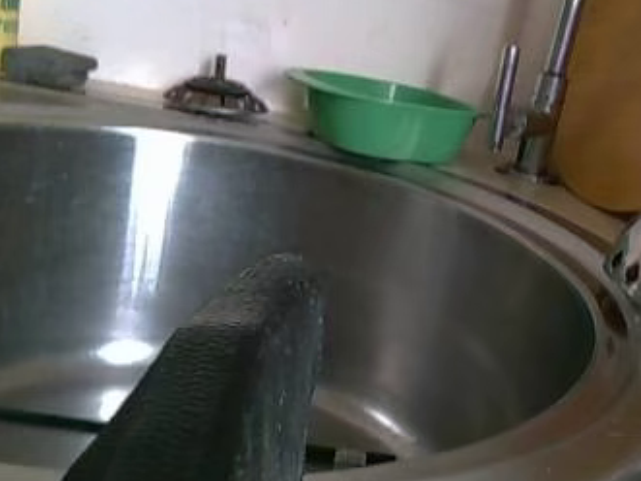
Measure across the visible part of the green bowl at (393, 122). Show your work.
True size ≈ 11.2 cm
Opposite edges: (308, 104), (465, 138)
Size in the image = sqrt((465 - 308)^2 + (138 - 104)^2) = 161 px
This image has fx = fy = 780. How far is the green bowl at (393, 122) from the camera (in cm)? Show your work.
Distance = focal length * true size / size in the image = 780 * 11.2 / 161 = 54.3 cm
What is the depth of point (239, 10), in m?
0.593
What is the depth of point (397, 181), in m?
0.508
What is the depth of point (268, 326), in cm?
7.7
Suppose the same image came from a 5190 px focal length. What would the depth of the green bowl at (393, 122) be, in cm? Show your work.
Distance = focal length * true size / size in the image = 5190 * 11.2 / 161 = 361.0 cm
